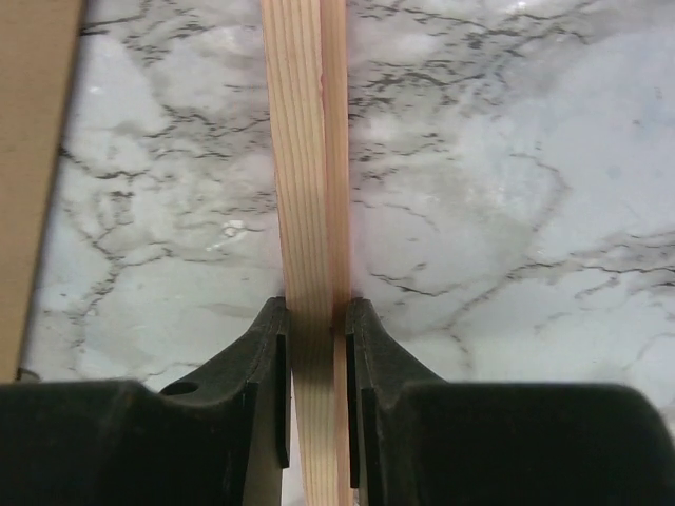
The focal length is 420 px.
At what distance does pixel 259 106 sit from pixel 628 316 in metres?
0.151

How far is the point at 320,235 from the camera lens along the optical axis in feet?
0.390

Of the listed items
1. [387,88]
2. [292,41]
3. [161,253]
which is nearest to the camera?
[292,41]

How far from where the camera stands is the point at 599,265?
0.476 feet

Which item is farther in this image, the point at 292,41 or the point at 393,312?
the point at 393,312

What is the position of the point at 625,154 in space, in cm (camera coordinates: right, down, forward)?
(9.0, -3.2, 12.9)

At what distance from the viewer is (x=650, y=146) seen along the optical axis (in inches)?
5.03

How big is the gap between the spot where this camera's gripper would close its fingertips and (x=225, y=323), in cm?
3.9

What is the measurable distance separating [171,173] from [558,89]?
0.122 metres

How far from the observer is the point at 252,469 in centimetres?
7.5

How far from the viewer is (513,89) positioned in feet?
0.399

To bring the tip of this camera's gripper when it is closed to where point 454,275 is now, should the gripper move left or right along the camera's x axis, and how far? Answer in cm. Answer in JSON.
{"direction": "right", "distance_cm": 4.6}

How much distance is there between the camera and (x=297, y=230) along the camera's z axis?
11.8cm

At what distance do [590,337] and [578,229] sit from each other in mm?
47

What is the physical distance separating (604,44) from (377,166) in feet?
0.238

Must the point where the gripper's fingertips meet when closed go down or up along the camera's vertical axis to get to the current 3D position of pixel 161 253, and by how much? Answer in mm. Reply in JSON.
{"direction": "up", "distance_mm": 20}

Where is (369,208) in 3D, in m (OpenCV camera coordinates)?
(0.010, -0.016, 0.137)

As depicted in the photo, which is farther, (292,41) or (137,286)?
(137,286)

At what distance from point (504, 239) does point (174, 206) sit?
0.368ft

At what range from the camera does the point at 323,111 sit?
0.106 metres

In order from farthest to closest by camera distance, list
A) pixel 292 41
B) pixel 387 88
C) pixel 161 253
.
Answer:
pixel 161 253 > pixel 387 88 > pixel 292 41

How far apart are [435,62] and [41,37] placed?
4.37 inches

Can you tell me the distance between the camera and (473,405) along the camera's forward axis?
3.3 centimetres

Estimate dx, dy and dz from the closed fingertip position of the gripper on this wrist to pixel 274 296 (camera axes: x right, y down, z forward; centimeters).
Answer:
(-1.8, -0.4, 0.3)

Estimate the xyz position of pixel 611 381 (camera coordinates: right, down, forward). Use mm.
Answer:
(110, 51, 166)

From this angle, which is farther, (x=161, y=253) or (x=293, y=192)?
(x=161, y=253)

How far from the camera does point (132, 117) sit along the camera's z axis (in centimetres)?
12.6
